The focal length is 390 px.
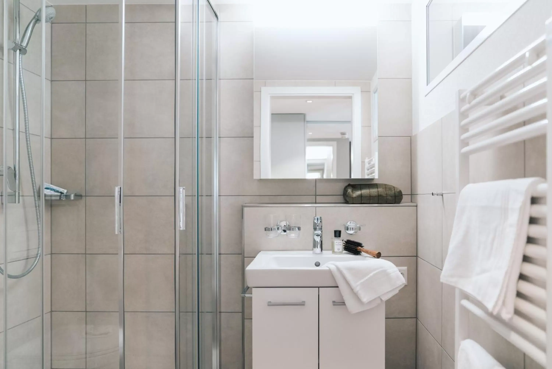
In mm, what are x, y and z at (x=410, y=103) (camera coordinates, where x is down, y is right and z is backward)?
(-471, 787, -2252)

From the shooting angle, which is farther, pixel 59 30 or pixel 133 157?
pixel 133 157

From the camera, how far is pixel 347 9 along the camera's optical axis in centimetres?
227

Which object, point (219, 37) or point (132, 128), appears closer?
point (132, 128)

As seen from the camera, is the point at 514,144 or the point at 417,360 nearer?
the point at 514,144

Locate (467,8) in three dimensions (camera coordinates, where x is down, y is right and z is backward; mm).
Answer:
(-667, 726, -1466)

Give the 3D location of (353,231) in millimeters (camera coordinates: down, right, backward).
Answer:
(259, 425, -2107)

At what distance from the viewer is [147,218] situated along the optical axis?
137cm

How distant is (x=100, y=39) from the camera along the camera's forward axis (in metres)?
1.19

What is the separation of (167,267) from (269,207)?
31.4 inches

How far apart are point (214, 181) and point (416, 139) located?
116 cm

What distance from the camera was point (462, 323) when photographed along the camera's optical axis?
4.07 feet

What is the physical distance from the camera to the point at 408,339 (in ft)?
7.11

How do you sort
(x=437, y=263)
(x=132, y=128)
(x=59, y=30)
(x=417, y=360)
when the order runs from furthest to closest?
1. (x=417, y=360)
2. (x=437, y=263)
3. (x=132, y=128)
4. (x=59, y=30)

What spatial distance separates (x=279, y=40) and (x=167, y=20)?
95 centimetres

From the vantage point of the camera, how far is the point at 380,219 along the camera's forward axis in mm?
2123

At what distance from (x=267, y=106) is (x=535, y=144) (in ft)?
4.81

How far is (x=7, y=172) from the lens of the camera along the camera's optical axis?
0.94 metres

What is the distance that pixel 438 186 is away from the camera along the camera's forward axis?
1808 millimetres

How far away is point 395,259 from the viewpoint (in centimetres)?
212

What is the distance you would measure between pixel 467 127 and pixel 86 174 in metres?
1.22

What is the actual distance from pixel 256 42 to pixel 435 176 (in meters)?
1.25

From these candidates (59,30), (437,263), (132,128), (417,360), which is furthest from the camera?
(417,360)
